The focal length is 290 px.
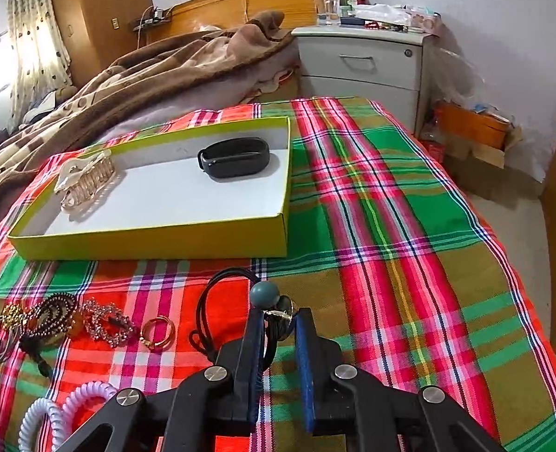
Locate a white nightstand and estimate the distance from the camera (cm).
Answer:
(363,58), 69.9 cm

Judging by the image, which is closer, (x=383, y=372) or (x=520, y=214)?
(x=383, y=372)

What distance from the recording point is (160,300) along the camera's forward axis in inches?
6.43

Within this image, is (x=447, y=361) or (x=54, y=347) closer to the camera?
(x=447, y=361)

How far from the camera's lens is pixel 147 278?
17.8 cm

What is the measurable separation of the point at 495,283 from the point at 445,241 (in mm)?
46

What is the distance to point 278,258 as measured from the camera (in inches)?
7.01

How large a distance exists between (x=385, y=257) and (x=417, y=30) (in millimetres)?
908

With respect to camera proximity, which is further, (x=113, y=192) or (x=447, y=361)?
(x=113, y=192)

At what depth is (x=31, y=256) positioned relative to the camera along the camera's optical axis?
0.655 feet

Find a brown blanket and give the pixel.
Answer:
[140,78]

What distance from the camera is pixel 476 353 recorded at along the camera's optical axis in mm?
113

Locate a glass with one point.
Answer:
(328,9)

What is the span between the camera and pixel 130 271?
0.184 metres

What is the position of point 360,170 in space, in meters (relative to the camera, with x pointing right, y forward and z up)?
(0.069, 0.231, 0.047)

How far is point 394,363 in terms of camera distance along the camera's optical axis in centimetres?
12.0

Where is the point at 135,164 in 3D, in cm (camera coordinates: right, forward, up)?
(-16.6, 30.0, 7.4)

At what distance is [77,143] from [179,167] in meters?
0.422

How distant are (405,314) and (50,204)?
1.183 ft

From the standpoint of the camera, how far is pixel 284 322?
118 millimetres
